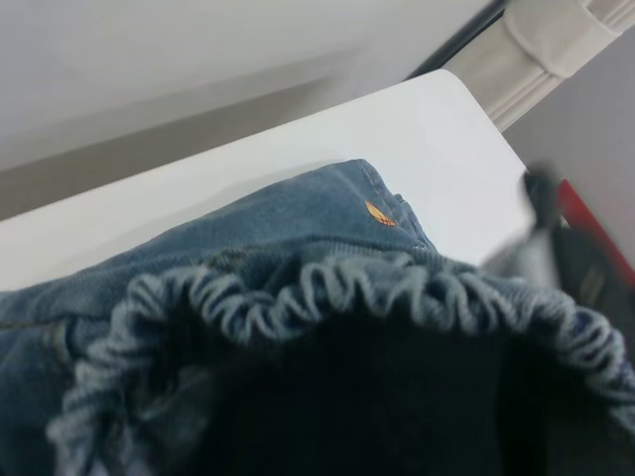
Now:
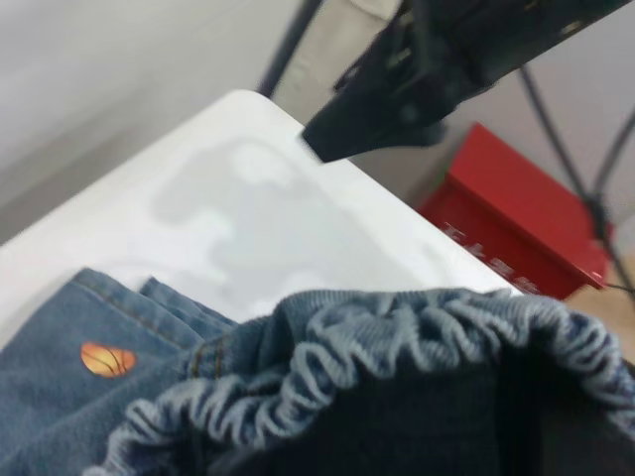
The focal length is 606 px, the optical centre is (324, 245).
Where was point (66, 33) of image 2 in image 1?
out of view
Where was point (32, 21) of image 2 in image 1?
out of view
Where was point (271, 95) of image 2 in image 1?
hidden
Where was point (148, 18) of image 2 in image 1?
out of view
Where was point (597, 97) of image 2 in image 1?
out of view
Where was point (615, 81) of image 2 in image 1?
out of view
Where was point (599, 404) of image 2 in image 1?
on the gripper
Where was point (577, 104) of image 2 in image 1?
out of view
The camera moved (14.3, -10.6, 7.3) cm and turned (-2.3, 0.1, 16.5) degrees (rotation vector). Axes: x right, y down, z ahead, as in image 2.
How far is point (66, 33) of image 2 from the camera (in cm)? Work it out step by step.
In image 1: out of view, so can't triangulate
Depth ≈ 45.2 cm
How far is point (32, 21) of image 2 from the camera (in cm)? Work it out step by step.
In image 1: out of view, so can't triangulate
Depth ≈ 41.3 cm
